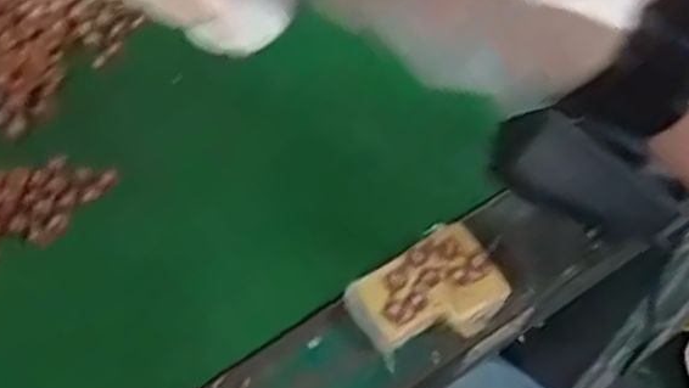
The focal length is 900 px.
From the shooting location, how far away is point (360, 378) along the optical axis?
1.221ft

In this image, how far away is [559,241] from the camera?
0.389 m

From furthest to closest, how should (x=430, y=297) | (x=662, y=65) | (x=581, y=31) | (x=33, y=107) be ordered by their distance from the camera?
(x=33, y=107) > (x=430, y=297) > (x=662, y=65) > (x=581, y=31)

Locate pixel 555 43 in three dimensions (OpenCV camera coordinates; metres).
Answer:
(0.071, -0.051, 0.308)

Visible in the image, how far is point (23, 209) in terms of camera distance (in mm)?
409

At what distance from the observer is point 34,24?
0.449 metres

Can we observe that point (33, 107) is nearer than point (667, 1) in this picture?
No

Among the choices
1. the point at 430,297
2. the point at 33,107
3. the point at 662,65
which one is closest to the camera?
the point at 662,65

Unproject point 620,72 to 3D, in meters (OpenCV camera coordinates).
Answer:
(0.103, -0.045, 0.343)

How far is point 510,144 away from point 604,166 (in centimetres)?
3.6

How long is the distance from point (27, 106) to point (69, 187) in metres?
0.050

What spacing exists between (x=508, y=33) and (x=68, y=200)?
0.725 feet

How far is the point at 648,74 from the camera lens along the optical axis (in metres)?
0.341

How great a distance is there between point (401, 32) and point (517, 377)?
358 mm

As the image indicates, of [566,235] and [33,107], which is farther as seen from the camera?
[33,107]

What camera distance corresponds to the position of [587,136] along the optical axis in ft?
1.126

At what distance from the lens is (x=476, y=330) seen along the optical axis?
389 millimetres

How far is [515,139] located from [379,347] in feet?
0.338

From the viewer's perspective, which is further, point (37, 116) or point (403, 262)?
point (37, 116)

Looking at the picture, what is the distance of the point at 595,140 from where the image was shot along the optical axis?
34.4 centimetres

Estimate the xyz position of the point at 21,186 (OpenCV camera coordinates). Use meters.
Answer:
(-0.152, -0.003, 0.418)

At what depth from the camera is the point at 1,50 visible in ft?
1.458

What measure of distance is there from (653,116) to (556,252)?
0.072 m
